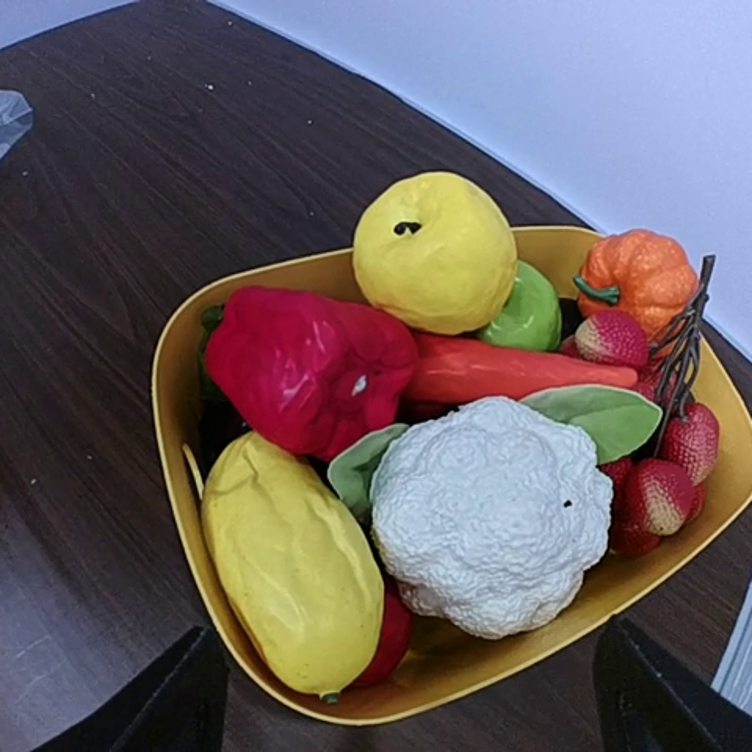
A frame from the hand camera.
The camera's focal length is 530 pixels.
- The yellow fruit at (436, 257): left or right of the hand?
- Hmm, right.
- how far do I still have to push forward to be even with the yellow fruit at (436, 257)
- The yellow fruit at (436, 257): 15.3 cm.
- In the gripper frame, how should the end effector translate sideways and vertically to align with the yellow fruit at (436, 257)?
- The gripper should go 1.1 cm to the right and 4.4 cm up.
